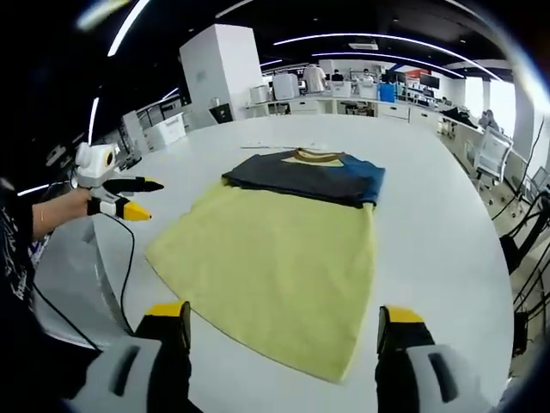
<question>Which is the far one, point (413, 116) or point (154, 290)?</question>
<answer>point (413, 116)</answer>
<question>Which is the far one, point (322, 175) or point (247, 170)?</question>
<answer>point (247, 170)</answer>
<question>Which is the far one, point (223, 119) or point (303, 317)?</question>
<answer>point (223, 119)</answer>
